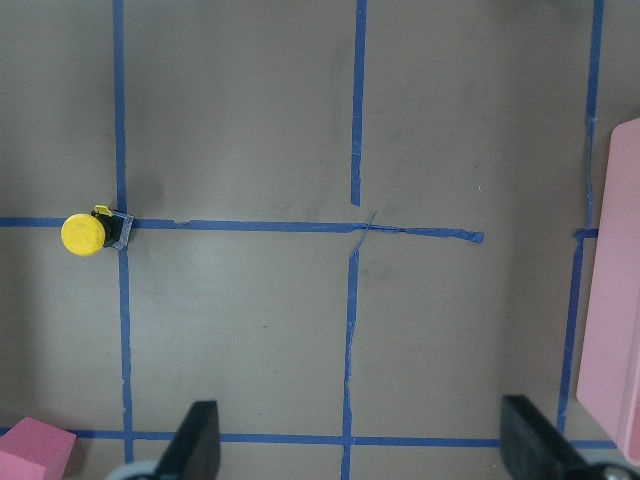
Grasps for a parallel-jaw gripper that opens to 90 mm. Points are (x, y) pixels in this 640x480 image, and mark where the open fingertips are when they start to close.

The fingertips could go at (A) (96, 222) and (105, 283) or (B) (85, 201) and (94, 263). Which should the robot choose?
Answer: B

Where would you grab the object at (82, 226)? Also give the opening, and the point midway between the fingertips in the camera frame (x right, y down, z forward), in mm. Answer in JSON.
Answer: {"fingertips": [[88, 201], [106, 262]], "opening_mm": 59, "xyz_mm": [-210, -9, 436]}

